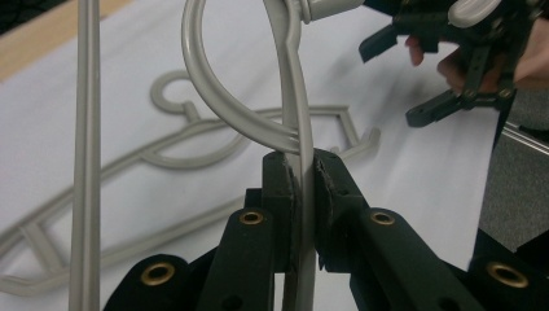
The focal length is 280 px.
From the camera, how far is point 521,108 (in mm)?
1304

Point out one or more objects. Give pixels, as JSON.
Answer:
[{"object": "grey plastic hanger", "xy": [298, 117]}]

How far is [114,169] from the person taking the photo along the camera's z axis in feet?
0.871

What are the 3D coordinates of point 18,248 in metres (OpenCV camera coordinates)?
(-0.208, 0.075, 0.227)

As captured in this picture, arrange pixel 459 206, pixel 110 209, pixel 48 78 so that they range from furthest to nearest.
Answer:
1. pixel 48 78
2. pixel 459 206
3. pixel 110 209

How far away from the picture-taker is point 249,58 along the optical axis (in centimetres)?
36.2

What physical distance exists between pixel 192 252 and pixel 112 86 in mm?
215

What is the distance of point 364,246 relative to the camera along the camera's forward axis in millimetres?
63

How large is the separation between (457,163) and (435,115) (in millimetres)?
106

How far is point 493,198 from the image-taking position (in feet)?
3.471

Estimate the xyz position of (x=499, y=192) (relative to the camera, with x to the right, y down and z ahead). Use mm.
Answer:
(865, 141, 1074)

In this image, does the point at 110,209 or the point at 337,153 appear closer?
the point at 110,209

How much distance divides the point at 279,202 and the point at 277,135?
29mm

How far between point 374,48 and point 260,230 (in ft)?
0.943

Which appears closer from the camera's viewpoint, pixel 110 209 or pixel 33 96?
pixel 110 209

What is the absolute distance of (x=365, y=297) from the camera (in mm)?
62

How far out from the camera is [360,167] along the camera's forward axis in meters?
0.295

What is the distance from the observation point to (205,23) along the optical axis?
0.388 metres
